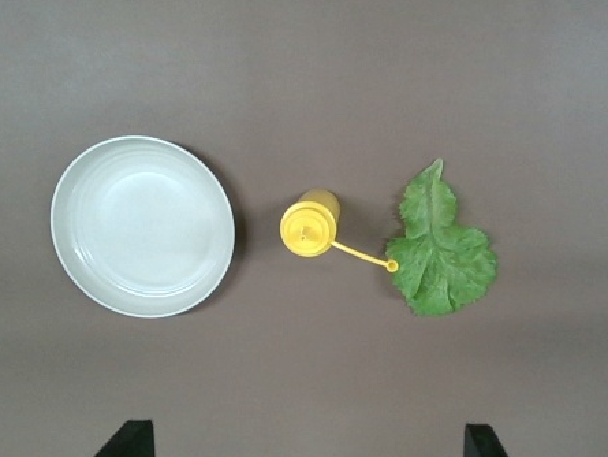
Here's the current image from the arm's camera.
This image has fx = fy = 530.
Could you tell me how far apart the lettuce at pixel <439, 251> and the spot at <205, 197> really are in mm? Number only.
260

Is the camera more than 1000 millimetres away from the spot at <120, 349>?
No.

How much distance lies between the spot at <120, 349> and the spot at <457, 277>, point to point in mm? Number only.
398

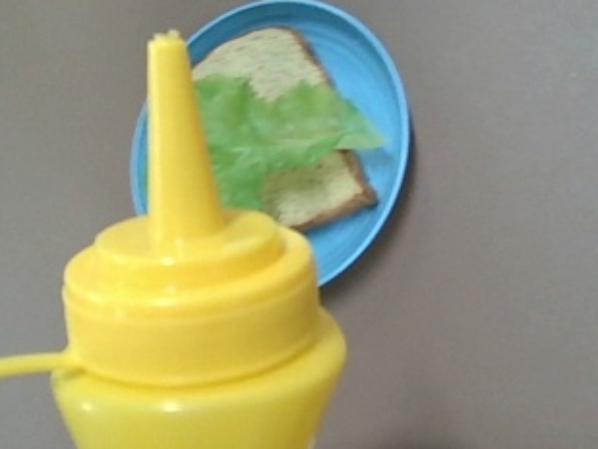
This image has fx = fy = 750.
Could you tell me how far apart the spot at <393, 333> and the yellow squeeze bottle at pixel <196, 378> really are in mm? Number only.
358

Is the camera more than 200 millimetres away from the yellow squeeze bottle at pixel <196, 378>?
No.

How much distance lies between the spot at <132, 415> and the spot at <184, 310>, point to point in mm? Number only.
16

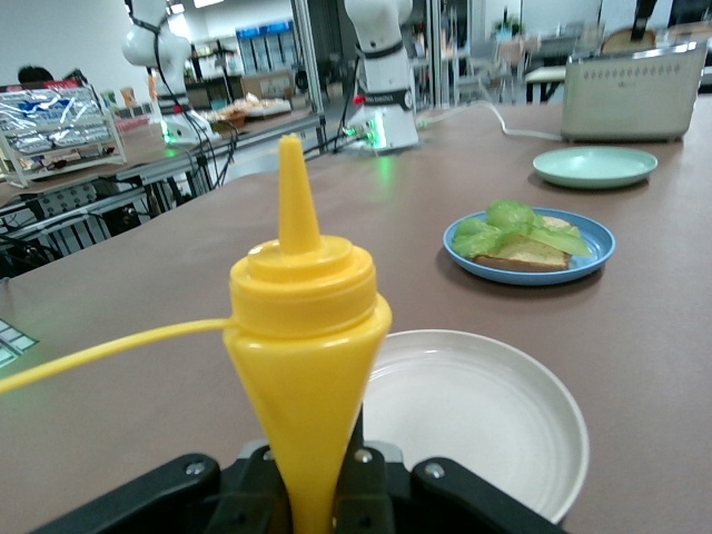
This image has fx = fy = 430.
Could you tell me how far apart the plate at pixel <589, 238> and the upright yellow squeeze bottle at pixel <306, 322> really are in mm? Number only.
530

Is the camera more than 300 millimetres away from the spot at <155, 304>?
Yes.

How much distance lies between the spot at <155, 304> and the spot at <144, 481>, point to point in mm? Number only.
478

